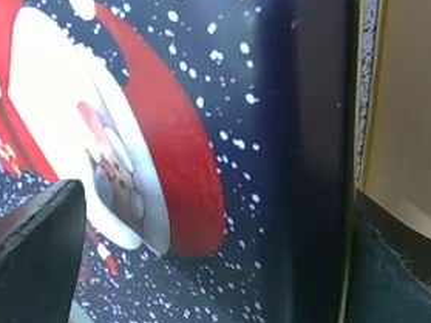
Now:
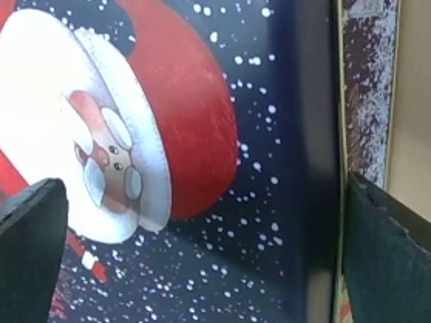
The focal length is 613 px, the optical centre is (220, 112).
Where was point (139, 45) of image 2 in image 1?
[133, 81]
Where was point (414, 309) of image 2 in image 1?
on the gripper
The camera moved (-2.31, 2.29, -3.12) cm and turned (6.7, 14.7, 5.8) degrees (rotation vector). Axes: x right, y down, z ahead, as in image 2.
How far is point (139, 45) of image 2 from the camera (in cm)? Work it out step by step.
Same point in image 1: (133, 81)
Lens distortion: small
With the camera's turn undone = (133, 81) rotated by (-6.7, -14.7, -5.8) degrees = (-37, 171)
Disparity in x = -37 - 139 = -176 px
Pixels from centre = -37 - 220 = -257 px
Depth = (focal length · move right - pixels from centre · move ahead) / disparity = (613 · (-2.31) - (-257) · (-3.12)) / (-176) = (-1416.03 - 801.84) / (-176) = -2217.87 / (-176) = 12.6 cm
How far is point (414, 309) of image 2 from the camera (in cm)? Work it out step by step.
Same point in image 1: it moves with the camera, so can't triangulate
Depth by eye ≈ 9.0 cm
